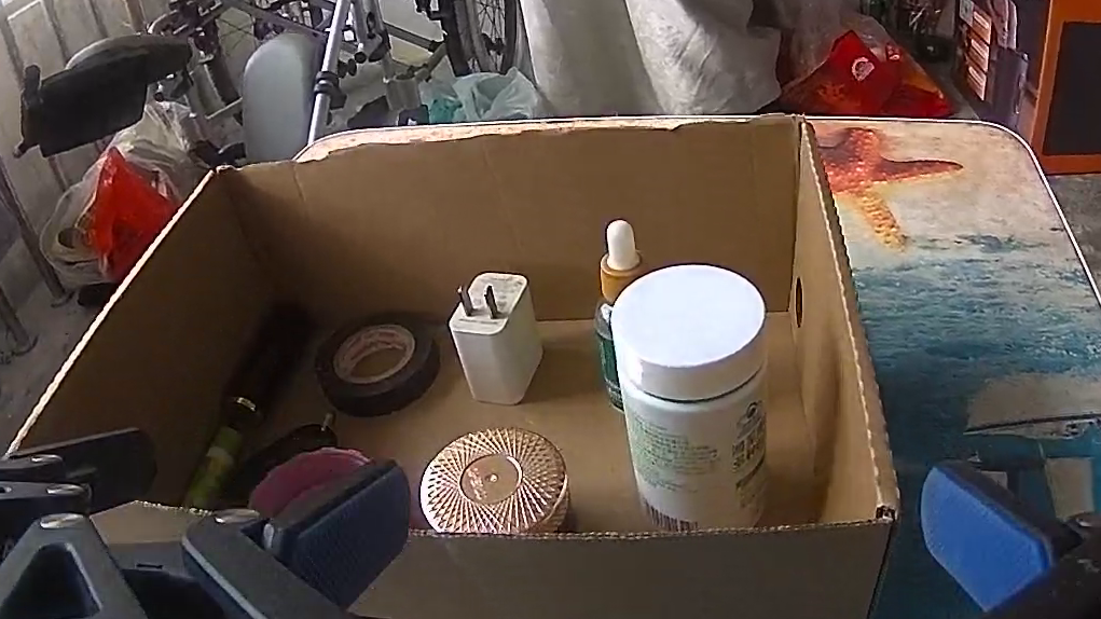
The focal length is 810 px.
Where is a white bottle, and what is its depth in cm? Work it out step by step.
Position in the image: (693, 407)
Edges: (622, 398), (765, 395)
Size in pixels = √((765 - 622)² + (398 - 395)²) = 143 px
Real size ≈ 5.1 cm
Depth = focal length × real size / size in pixels = 810 × 5.1 / 143 = 28.9 cm
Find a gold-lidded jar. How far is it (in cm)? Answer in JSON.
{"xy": [492, 481], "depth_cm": 31.0}
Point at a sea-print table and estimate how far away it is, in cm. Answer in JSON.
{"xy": [975, 322], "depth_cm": 42.9}
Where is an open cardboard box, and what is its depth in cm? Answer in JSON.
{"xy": [521, 224], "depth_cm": 41.5}
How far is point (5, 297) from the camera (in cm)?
119.7
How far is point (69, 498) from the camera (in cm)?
13.7
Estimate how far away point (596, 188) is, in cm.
40.1
